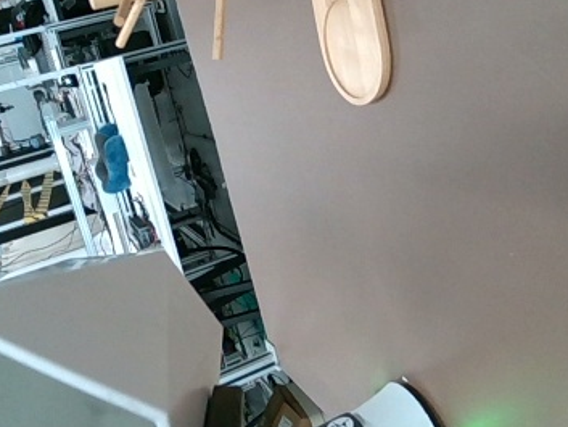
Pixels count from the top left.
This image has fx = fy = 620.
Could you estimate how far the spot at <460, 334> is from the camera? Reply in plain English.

The z-distance from the camera to the spot at <460, 334> is 0.768 m.

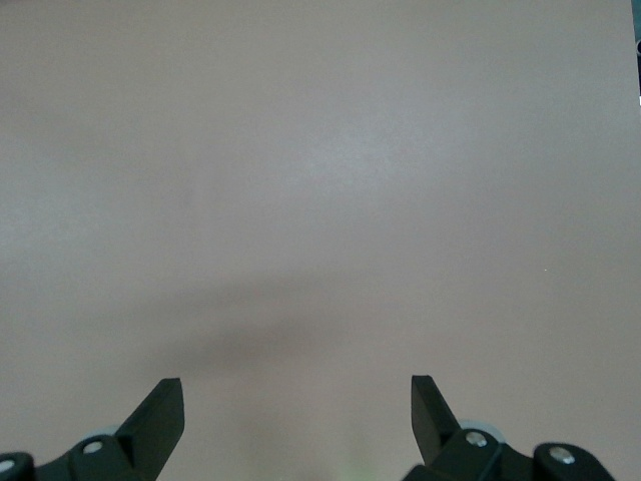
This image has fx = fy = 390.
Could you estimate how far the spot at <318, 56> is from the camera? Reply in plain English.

The z-distance from the camera to the spot at <318, 56> is 0.631 m.

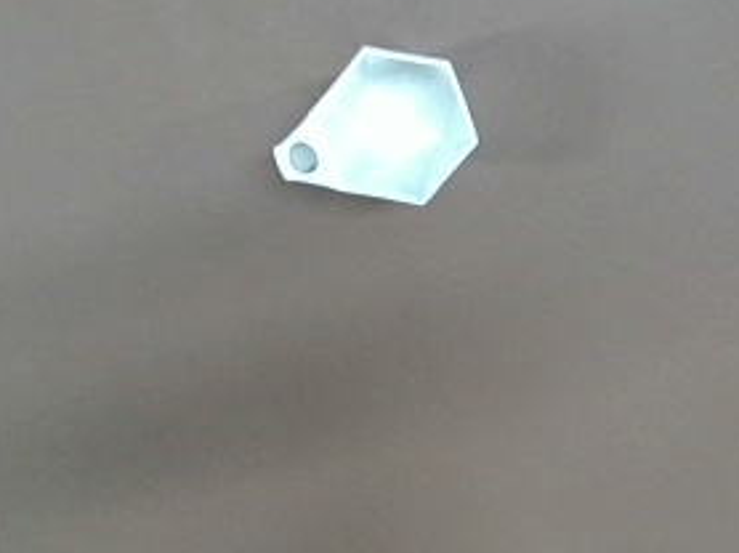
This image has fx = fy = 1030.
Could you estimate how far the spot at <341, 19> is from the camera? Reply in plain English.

The z-distance from the camera to the spot at <341, 19> is 0.627 m.

